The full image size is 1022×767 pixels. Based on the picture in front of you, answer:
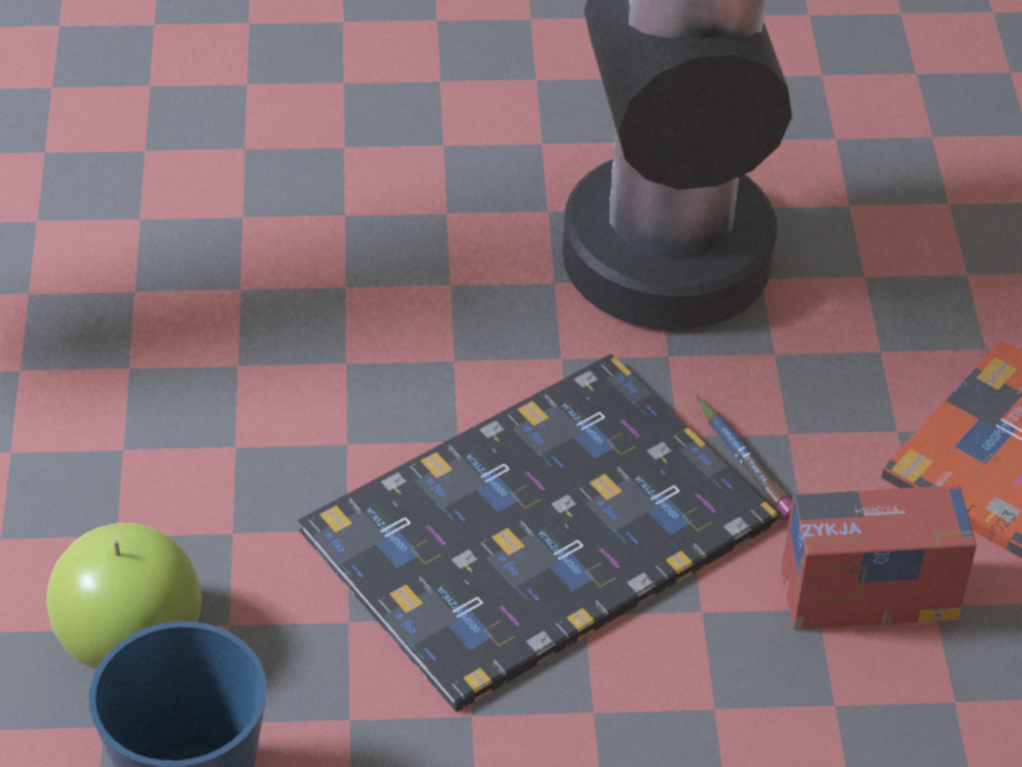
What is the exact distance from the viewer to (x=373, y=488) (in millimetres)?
1291

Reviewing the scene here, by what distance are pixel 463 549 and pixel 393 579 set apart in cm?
4.1

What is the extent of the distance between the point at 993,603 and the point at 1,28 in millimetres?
723

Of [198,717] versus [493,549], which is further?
[493,549]

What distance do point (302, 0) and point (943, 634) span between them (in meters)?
0.612

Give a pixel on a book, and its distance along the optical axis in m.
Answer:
(534,528), 1.275 m

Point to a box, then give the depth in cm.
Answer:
[877, 556], 120.7 cm

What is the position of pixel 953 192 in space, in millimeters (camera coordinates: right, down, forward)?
(264, -114, 1471)

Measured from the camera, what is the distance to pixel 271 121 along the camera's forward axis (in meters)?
1.500

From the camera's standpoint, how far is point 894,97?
1.529 m

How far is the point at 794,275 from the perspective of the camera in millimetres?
1420

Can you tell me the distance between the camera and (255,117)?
4.928 feet

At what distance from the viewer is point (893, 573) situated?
121.8 cm

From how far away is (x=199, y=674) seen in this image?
115.5cm

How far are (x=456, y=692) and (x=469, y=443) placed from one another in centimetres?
16.2

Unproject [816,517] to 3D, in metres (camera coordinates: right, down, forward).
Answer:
(0.151, 0.066, 1.216)

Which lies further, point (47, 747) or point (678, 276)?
point (678, 276)

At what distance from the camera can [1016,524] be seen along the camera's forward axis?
128.4 cm

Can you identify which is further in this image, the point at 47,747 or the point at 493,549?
the point at 493,549
